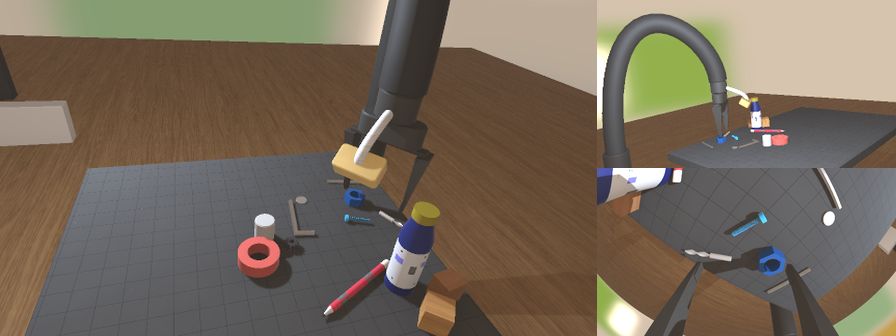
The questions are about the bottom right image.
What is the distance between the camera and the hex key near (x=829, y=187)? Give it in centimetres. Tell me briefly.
About 9.7 cm from the camera.
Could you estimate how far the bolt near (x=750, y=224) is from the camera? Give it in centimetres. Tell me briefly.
12.4 cm.
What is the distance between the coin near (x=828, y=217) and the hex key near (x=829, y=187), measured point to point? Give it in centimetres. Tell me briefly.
Close to 4.0 cm.
